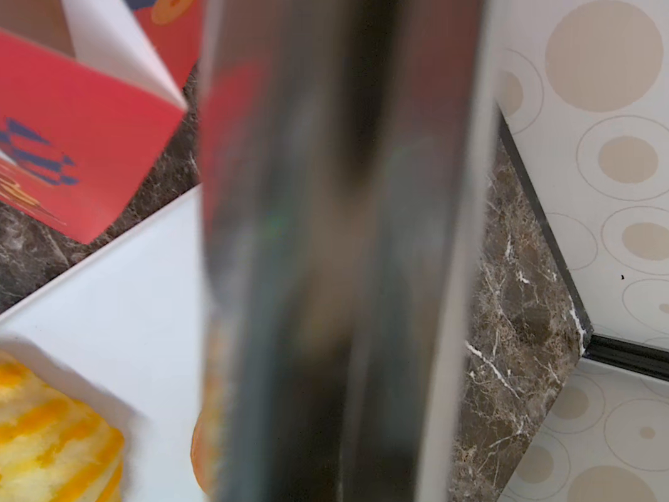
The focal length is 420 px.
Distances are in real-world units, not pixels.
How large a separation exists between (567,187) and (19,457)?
23.70 inches

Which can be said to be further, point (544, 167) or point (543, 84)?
point (544, 167)

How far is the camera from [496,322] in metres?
0.524

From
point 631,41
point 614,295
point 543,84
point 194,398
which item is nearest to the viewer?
point 194,398

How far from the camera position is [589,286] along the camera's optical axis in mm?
625

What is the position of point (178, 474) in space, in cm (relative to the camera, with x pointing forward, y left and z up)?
(32.8, 12.7, -17.0)

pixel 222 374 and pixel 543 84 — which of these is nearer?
pixel 222 374

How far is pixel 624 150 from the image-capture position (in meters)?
0.468

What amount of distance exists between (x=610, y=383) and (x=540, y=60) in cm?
47.8

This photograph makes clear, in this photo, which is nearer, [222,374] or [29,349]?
[222,374]

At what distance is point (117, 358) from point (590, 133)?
0.516 metres

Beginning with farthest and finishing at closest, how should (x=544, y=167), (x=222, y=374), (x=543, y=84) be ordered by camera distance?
(x=544, y=167)
(x=543, y=84)
(x=222, y=374)

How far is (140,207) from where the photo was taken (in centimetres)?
30.6

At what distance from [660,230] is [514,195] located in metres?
0.167

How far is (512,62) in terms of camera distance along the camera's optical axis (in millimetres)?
488

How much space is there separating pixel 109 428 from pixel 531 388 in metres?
0.524

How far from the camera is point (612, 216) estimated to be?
0.528 m

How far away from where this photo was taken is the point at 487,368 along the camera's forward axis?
0.521 meters

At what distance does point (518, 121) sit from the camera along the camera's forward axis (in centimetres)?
52.8

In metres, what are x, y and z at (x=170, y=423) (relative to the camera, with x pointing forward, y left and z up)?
(0.323, 0.131, -0.129)

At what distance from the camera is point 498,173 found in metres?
0.505

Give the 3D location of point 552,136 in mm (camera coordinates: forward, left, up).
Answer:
(515, -258, 124)

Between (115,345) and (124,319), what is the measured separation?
0.018 meters
